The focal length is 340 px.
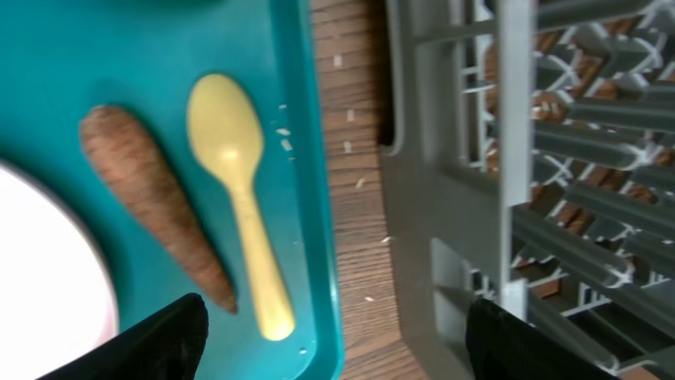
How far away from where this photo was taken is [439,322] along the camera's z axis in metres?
0.179

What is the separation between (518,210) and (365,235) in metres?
0.089

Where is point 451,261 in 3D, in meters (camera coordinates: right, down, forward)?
(0.051, 0.032, 0.155)

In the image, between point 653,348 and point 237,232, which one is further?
point 653,348

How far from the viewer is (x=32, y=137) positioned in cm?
15.7

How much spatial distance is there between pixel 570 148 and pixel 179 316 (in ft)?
0.513

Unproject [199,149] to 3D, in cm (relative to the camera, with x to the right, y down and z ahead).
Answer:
(-6.8, -2.0, 16.8)

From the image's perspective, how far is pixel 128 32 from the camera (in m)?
0.152

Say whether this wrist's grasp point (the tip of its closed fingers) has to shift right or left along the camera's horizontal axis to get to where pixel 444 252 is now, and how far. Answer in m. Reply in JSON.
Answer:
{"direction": "right", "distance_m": 0.050}

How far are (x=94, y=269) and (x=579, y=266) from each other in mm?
233

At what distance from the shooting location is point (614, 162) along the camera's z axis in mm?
126

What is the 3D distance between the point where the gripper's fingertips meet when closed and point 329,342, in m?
0.145

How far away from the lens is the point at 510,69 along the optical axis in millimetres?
93

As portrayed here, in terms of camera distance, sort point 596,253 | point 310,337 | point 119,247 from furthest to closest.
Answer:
point 310,337 → point 119,247 → point 596,253

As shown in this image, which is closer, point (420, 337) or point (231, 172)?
point (231, 172)

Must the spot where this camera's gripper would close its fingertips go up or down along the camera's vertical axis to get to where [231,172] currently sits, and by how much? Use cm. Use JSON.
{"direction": "up", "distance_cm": 4.3}

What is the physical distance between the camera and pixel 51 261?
175 millimetres

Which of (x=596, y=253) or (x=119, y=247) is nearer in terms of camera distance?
(x=596, y=253)

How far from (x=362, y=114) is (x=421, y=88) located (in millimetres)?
57

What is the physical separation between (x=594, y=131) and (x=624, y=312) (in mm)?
187

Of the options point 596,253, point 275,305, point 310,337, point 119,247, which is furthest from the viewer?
point 310,337

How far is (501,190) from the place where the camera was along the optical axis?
10.6 cm

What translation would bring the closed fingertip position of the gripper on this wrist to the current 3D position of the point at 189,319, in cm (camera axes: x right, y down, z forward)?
(-3.6, -0.2, -1.1)

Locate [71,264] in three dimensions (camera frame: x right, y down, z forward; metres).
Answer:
(-0.139, 0.038, 0.177)

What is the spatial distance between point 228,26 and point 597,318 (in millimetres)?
305

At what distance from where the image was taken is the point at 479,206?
0.120 metres

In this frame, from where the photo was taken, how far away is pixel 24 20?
143mm
